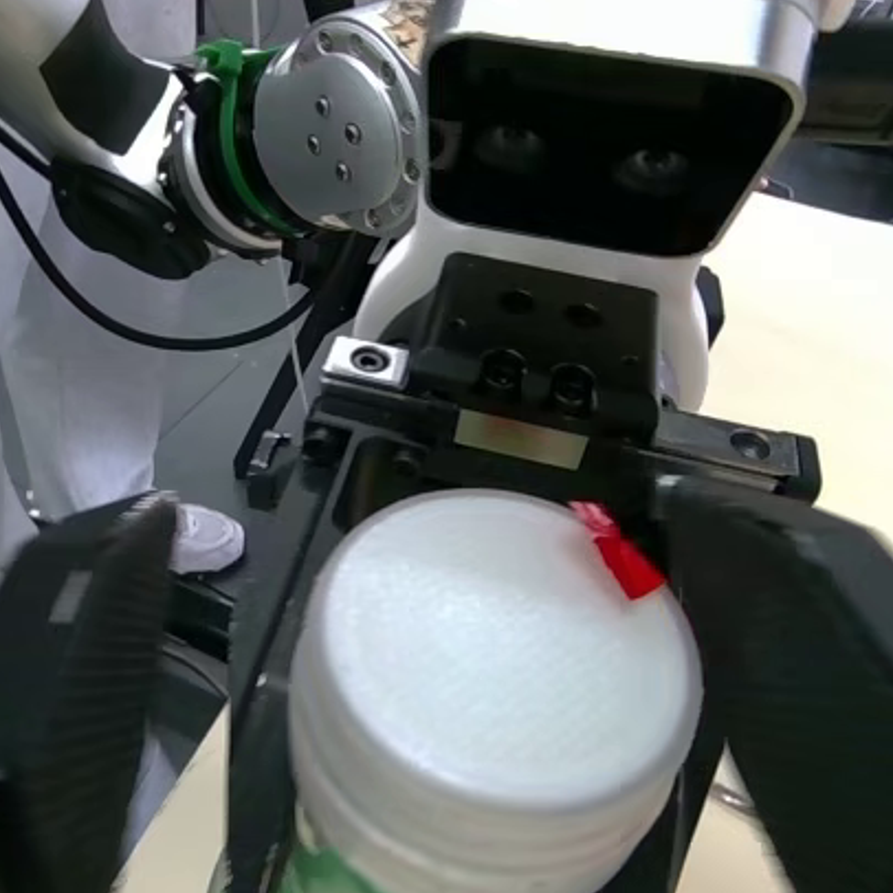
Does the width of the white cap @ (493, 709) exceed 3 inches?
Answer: no
